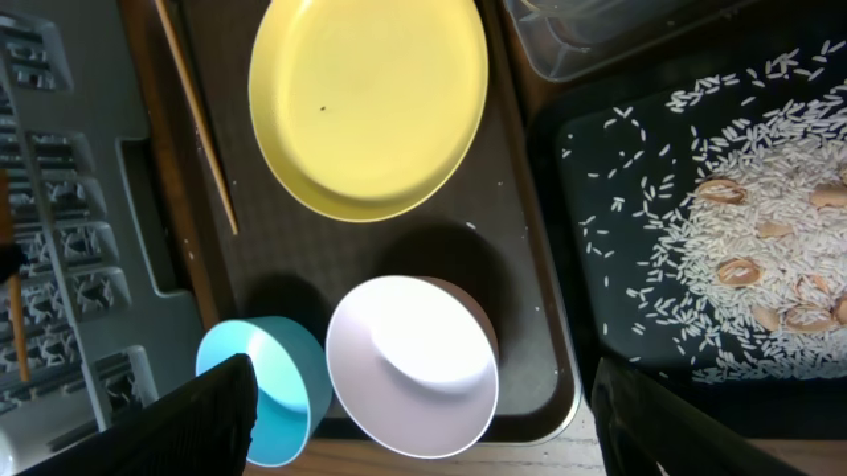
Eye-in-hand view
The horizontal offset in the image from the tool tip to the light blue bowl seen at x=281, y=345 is 10 centimetres left.
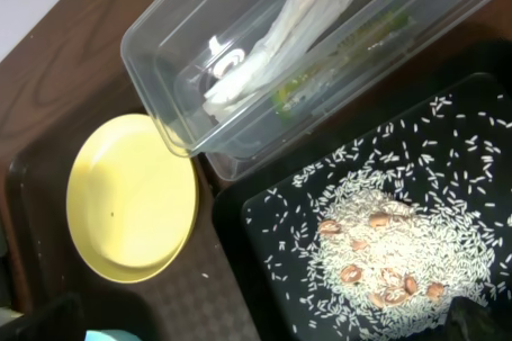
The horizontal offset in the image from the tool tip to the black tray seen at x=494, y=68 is 18 centimetres right.
